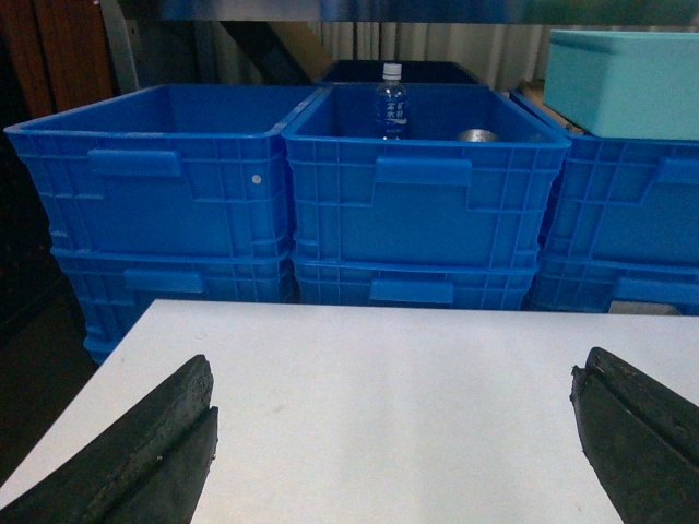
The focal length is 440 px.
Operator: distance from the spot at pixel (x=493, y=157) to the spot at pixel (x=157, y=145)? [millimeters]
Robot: 367 mm
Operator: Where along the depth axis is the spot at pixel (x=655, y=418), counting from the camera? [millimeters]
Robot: 78 mm
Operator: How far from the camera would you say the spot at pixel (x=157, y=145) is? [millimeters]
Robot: 484 mm
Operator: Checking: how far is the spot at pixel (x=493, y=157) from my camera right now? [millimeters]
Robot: 476 mm
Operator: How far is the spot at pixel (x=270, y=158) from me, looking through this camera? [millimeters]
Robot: 493 mm
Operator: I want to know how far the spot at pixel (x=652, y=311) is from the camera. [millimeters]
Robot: 596 mm
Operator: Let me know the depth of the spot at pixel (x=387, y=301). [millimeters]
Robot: 581 mm
